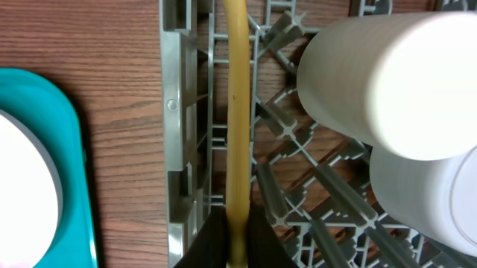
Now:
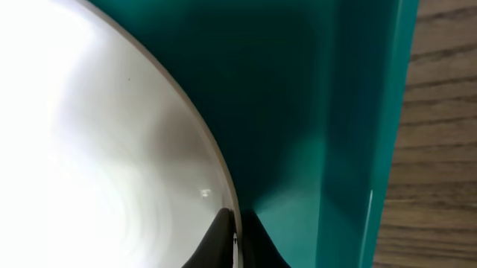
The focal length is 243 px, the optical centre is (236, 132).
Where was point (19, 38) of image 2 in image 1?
out of view
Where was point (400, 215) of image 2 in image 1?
[119, 225]
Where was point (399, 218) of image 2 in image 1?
[119, 226]
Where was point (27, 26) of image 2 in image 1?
out of view
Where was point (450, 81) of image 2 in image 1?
[121, 175]
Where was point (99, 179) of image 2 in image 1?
out of view
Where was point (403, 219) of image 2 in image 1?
[120, 227]
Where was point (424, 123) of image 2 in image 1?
[117, 189]
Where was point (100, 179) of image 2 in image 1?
out of view
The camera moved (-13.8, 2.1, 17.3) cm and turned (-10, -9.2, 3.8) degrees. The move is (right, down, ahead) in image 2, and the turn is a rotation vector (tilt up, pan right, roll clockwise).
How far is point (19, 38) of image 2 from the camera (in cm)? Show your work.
Same point in image 1: out of view, so can't triangulate
Depth ≈ 8.3 cm
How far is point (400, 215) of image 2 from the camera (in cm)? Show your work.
Same point in image 1: (119, 225)
Lens distortion: small
With the camera's turn undone = (119, 225) rotated by (10, 9.2, -3.8) degrees = (173, 181)
Shift in x = 173 - 400 = -227 px
Pixels from centre = 173 - 236 = -63 px
Depth = (focal length · move right - pixels from centre · move ahead) / shift = (243 · (-13.8) - (-63) · 17.3) / (-227) = (-3353.4 - (-1089.9)) / (-227) = -2263.5 / (-227) = 10.0 cm
